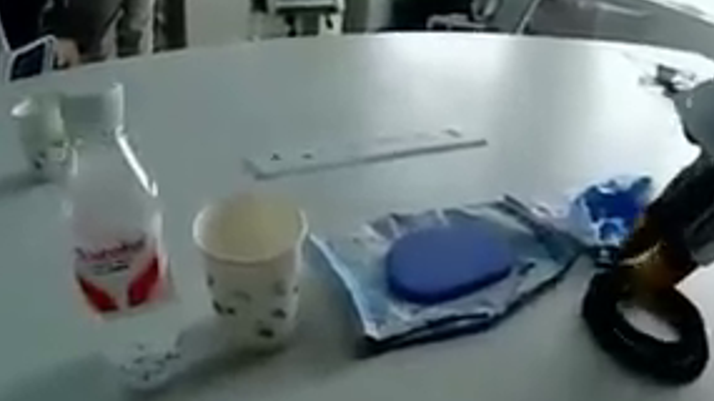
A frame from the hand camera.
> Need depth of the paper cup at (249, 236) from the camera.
32.3cm
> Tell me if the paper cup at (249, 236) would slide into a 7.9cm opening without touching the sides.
yes
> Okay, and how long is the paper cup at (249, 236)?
9.6cm
